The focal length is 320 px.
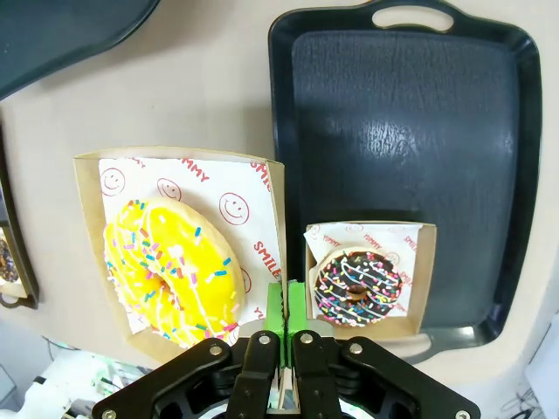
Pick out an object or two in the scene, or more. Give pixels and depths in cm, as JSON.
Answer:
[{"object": "cardboard box", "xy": [92, 187], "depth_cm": 16.3}, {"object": "dark trays", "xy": [410, 131], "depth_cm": 29.5}]

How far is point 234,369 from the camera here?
0.095 metres

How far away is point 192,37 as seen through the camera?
0.302 metres

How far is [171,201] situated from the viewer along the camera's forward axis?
14.3cm

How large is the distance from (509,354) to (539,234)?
0.208 metres

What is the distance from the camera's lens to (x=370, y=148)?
308mm

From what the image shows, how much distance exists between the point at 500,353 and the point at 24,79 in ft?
2.787

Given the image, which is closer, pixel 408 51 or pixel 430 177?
pixel 408 51

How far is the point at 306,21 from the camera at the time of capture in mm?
264

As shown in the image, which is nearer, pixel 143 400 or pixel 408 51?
pixel 143 400

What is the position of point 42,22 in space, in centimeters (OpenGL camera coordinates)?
(-35.7, 29.2, -30.9)

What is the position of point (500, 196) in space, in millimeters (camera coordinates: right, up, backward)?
(250, 23, -299)

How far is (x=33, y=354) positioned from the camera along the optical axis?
6.434 ft

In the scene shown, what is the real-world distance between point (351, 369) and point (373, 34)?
0.979 feet

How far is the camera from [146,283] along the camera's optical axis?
0.534 feet

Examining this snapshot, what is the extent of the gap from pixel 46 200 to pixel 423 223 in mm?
528

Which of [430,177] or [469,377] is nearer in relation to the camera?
[430,177]

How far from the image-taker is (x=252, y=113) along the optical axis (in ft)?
1.054
